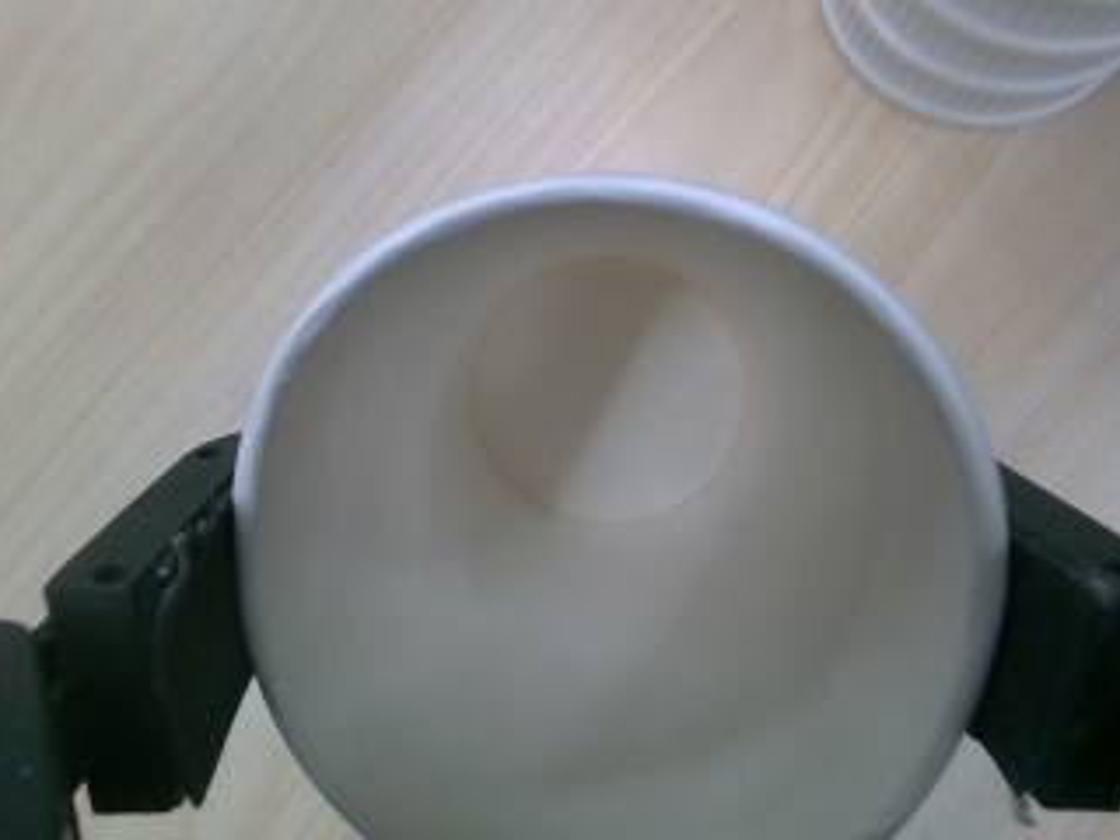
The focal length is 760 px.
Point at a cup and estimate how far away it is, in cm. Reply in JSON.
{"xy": [652, 610], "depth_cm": 11.7}
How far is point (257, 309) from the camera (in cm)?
19.5
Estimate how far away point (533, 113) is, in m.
0.195
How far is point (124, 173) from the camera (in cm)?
20.1
